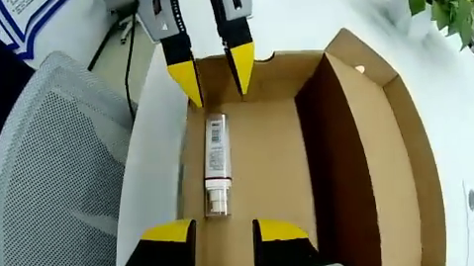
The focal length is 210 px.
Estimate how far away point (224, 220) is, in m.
0.21
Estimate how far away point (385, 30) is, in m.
0.36
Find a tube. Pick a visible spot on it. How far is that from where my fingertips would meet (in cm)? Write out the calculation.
Where the fingertips would meet: at (239, 213), depth: about 12.8 cm
Tube: at (218, 179), depth: about 21.2 cm
Forward = object depth - fingertip depth = 21.2 - 12.8 = 8.4 cm
Right of the fingertips: about -1.6 cm
Down from the fingertips: about -0.3 cm
Total distance = sqrt(forward^2 + right^2 + down^2) = sqrt(8.4^2 + (-1.6)^2 + (-0.3)^2) = 8.6 cm
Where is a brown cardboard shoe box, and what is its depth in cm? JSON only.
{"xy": [332, 159], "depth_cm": 19.9}
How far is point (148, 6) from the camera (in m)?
0.13
